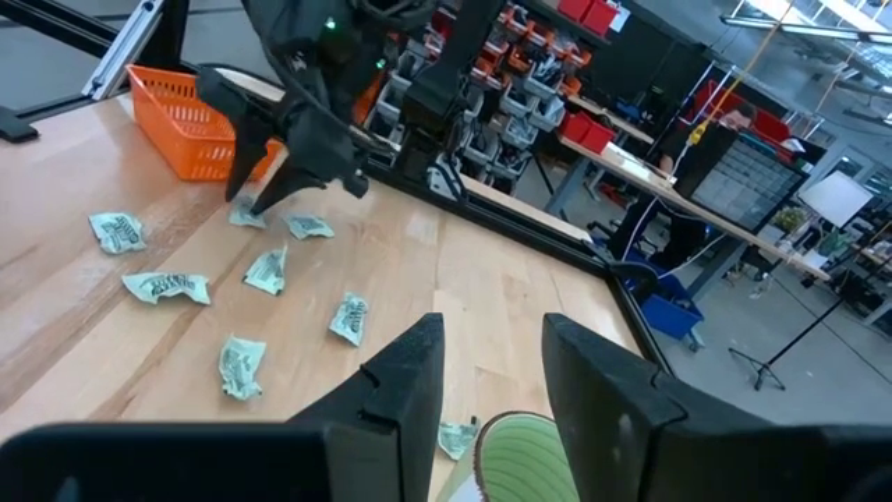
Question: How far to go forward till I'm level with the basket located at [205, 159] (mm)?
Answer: 356 millimetres

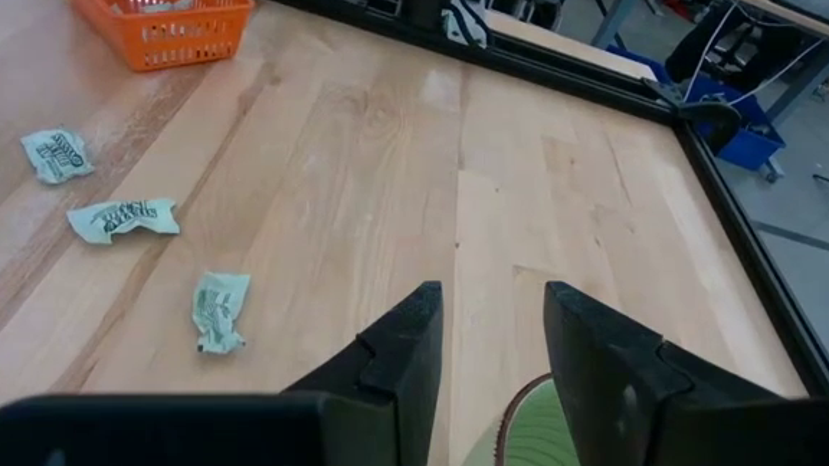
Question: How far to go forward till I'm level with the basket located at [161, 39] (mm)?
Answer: 301 millimetres

